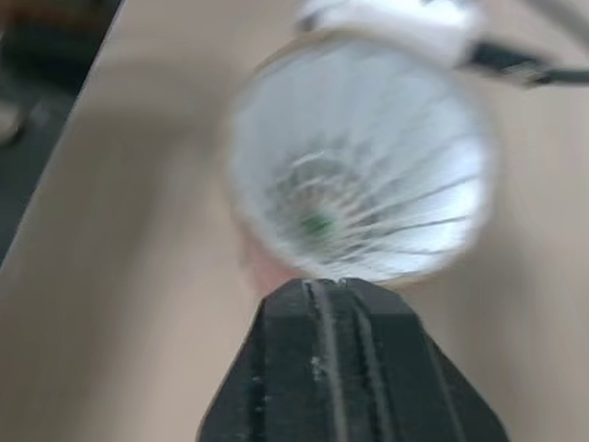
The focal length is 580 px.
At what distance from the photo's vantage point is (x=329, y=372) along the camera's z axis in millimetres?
64

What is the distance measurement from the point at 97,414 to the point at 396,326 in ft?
0.58

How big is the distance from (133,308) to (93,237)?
42 mm

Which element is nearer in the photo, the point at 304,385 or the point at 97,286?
the point at 304,385

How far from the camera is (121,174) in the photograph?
0.29m

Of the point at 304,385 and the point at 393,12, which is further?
the point at 393,12

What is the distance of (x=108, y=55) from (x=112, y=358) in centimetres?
19.7

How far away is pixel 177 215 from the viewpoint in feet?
0.93

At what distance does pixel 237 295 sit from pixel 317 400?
20.6 centimetres

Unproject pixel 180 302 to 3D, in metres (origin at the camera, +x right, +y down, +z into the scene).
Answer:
(-0.051, 0.036, 0.254)

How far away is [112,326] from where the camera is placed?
9.35 inches

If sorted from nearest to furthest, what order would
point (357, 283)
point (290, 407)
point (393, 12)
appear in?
point (290, 407)
point (357, 283)
point (393, 12)

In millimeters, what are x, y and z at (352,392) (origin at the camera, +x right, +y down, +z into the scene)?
(6, 19, 62)

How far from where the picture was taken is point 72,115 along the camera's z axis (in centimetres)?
30.8

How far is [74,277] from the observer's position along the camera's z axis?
0.25 meters

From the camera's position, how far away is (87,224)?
0.27 m

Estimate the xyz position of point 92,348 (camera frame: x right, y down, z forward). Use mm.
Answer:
(-82, 52, 229)

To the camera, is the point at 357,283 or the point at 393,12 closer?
the point at 357,283

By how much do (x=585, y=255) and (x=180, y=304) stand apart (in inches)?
9.75

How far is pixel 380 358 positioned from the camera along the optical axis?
66 mm

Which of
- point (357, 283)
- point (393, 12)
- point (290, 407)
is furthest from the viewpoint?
point (393, 12)

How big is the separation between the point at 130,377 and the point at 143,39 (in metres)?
0.23

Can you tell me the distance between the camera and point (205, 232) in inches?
11.12
